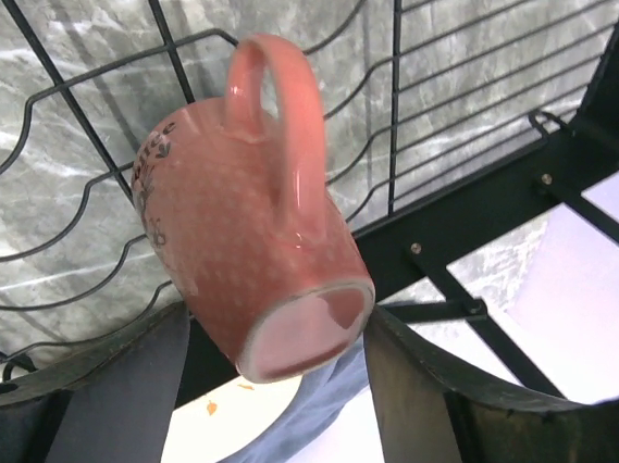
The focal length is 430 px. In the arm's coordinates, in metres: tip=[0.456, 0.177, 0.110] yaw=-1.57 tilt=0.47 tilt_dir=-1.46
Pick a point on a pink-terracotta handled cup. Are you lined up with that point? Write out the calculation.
Pink-terracotta handled cup: at (260, 249)
Where the gripper would land: (273, 311)
Offset right in the picture ≈ -0.005 m
Offset up in the picture ≈ 0.039 m
Picture right, in the arm's axes = (cos(yaw), sin(yaw)) = (cos(-1.57), sin(-1.57)) = (0.001, -1.000)
Picture up, in the arm's axes = (-sin(yaw), cos(yaw)) = (1.000, 0.001)
Move = offset right × picture right + offset up × picture up = -0.005 × (0.001, -1.000) + 0.039 × (1.000, 0.001) = (0.039, 0.005) m
Target = tip + move = (0.456, 0.177) + (0.039, 0.005) = (0.495, 0.182) m
Length of the move = √(0.039² + 0.005²) = 0.039 m
Lined up (within 0.02 m)? 0.039 ≥ 0.02, so no
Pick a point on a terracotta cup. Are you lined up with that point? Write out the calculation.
Terracotta cup: at (248, 228)
Where the gripper would land: (273, 311)
Offset right in the picture ≈ -0.006 m
Offset up in the picture ≈ 0.041 m
Picture right, in the arm's axes = (cos(yaw), sin(yaw)) = (cos(-1.57), sin(-1.57)) = (0.001, -1.000)
Picture up, in the arm's axes = (-sin(yaw), cos(yaw)) = (1.000, 0.001)
Move = offset right × picture right + offset up × picture up = -0.006 × (0.001, -1.000) + 0.041 × (1.000, 0.001) = (0.041, 0.006) m
Target = tip + move = (0.456, 0.177) + (0.041, 0.006) = (0.497, 0.183) m
Length of the move = √(0.041² + 0.006²) = 0.041 m
Lined up (within 0.02 m)? 0.041 ≥ 0.02, so no
